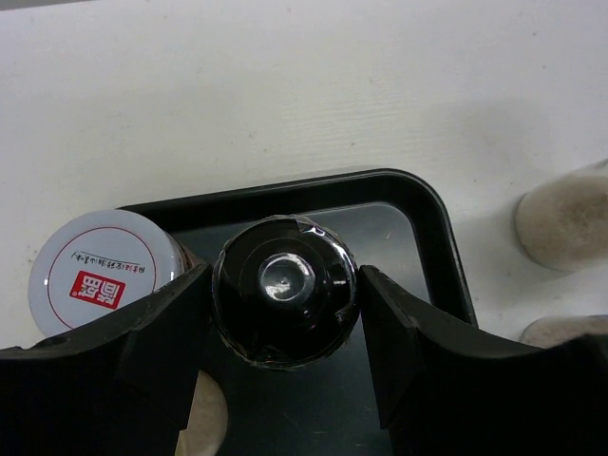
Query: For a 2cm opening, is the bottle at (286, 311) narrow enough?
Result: nope
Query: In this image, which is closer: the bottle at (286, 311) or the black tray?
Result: Comparing the bottle at (286, 311) and the black tray, the smaller distance from the camera belongs to the bottle.
